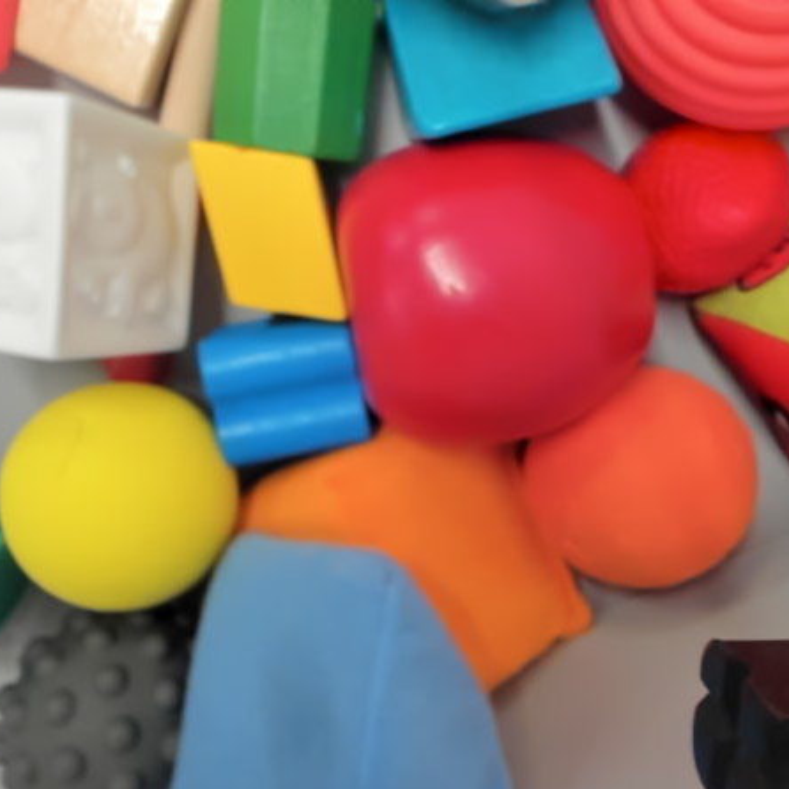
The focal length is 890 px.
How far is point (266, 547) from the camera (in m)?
0.224
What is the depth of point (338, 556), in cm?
20.3
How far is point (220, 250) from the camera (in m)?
0.222
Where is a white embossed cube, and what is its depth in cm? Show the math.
Position in the image: (29, 216)
Edge pixels: (19, 353), (32, 90)
Apparent span = √((32 − 19)² + (353 − 90)²) = 263 px
True span ≈ 5.5 cm
Distance = focal length × true span / apparent span = 890 × 5.5 / 263 = 18.6 cm
